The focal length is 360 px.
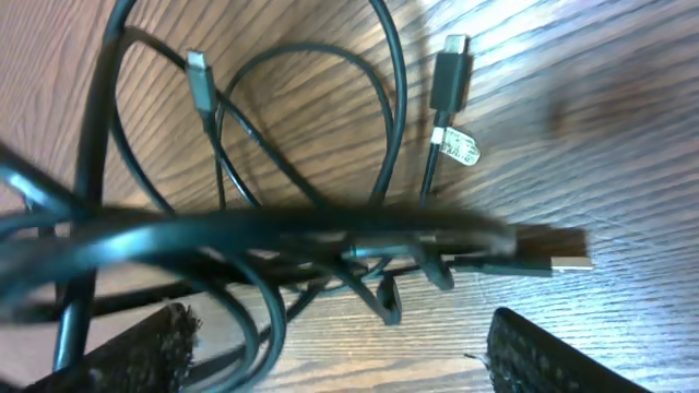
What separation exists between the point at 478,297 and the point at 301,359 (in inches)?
5.70

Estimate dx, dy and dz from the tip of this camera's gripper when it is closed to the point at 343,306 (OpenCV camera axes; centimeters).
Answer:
(-0.2, 3.2, 11.8)

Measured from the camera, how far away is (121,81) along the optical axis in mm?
243

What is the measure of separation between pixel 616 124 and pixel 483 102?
0.044m

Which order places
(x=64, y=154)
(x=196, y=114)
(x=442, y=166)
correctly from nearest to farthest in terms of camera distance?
(x=442, y=166) < (x=196, y=114) < (x=64, y=154)

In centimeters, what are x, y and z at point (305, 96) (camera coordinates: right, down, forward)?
(-2.0, -4.9, 17.5)

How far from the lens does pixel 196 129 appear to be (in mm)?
223

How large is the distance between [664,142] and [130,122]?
0.977 feet

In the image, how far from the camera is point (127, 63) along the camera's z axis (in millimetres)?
234

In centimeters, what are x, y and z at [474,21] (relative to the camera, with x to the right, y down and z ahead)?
(4.7, -6.4, 12.9)

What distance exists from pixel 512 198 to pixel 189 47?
18.9cm

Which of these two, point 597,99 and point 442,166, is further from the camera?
point 442,166

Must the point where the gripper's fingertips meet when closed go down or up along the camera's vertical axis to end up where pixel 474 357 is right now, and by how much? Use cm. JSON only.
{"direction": "down", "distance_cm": 4.8}

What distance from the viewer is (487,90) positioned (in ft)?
0.441

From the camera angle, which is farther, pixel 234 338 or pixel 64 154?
pixel 64 154

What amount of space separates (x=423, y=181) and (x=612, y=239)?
74mm

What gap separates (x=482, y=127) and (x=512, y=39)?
0.107 ft

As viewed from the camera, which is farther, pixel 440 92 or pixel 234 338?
pixel 234 338

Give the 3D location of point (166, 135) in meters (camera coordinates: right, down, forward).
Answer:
(-0.122, -0.040, 0.240)

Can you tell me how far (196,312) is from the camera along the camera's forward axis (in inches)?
11.94

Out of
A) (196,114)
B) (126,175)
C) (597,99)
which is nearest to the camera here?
(597,99)

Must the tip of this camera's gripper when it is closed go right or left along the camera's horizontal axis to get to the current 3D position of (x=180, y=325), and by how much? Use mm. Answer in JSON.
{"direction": "left", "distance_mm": 39}

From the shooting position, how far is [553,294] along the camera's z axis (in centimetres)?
14.9

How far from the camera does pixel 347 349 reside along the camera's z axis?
224 millimetres

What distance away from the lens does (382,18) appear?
14.0 cm

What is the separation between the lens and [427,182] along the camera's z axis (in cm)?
15.6

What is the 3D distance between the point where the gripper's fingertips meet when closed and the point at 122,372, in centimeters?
5.1
